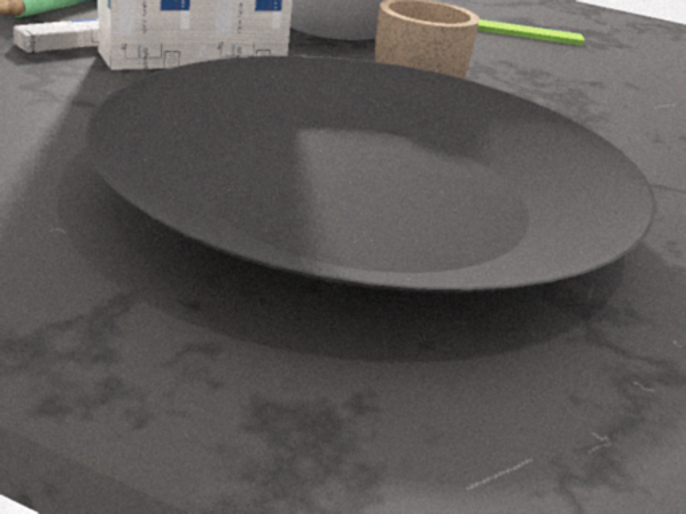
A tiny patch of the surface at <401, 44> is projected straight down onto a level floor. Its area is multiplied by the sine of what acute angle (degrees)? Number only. 2
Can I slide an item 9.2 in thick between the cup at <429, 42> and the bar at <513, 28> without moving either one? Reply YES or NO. NO
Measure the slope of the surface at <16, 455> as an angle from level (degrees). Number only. 90
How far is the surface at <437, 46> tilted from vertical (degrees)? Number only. 1
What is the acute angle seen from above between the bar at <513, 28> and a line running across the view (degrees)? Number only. 5
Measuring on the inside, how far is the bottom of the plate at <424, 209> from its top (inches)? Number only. 0.9
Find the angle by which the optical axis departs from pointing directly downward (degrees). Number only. 61
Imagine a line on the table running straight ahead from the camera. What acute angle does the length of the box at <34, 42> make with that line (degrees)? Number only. 45
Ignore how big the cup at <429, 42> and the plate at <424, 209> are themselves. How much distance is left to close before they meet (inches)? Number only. 0.9
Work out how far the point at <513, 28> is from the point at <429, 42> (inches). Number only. 7.7
